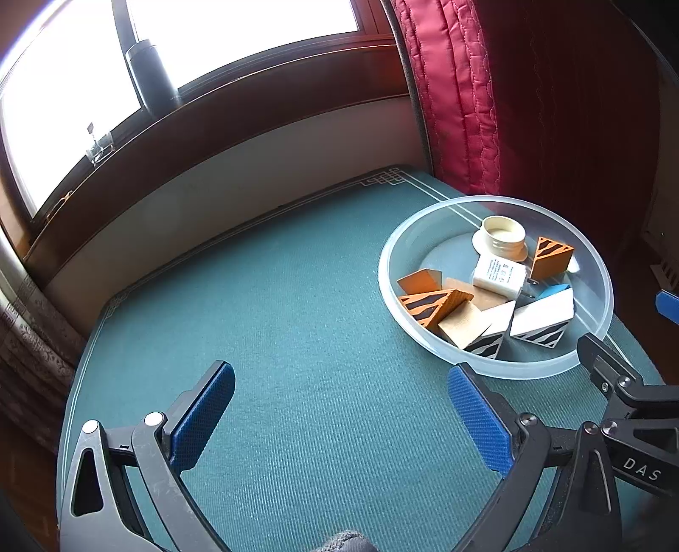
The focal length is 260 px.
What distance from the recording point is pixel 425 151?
15.47 inches

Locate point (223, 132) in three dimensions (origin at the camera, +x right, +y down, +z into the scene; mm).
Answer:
(-201, -268, 360)

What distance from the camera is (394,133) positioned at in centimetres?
44.8

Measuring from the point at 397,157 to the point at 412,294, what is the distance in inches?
15.30

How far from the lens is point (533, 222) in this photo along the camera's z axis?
9.31 inches

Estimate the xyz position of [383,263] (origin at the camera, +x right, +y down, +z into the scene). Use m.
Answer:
(0.040, -0.021, 0.233)

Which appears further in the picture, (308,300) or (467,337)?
(308,300)

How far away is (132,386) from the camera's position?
24.5cm

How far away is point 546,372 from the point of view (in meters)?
0.118

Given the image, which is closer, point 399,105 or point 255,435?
point 255,435

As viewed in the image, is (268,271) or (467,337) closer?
(467,337)

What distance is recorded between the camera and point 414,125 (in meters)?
0.445

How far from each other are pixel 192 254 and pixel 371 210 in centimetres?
35.4

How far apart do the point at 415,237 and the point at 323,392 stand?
7.15 inches

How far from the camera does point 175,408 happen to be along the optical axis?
0.064 meters

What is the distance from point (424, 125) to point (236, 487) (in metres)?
0.522

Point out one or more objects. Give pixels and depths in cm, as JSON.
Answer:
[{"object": "white charger plug", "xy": [500, 276], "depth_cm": 18.6}, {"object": "teal table mat", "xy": [297, 322], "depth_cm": 25.5}]

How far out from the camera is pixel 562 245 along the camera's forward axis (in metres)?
0.184
